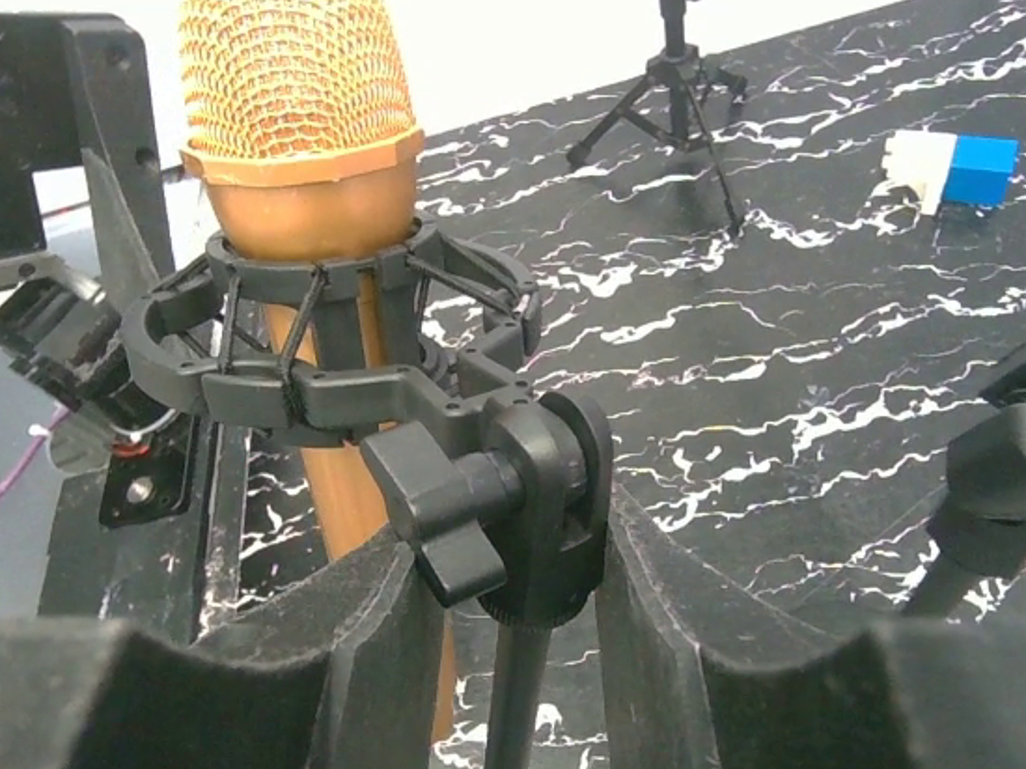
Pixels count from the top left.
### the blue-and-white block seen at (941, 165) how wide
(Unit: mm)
Roughly 44 mm.

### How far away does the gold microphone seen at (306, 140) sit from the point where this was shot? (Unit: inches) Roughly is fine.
Close to 5 in.

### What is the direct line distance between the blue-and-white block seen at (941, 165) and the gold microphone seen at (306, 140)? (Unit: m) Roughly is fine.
Approximately 0.51 m.

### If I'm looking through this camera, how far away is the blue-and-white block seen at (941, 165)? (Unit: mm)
I'd estimate 503 mm.

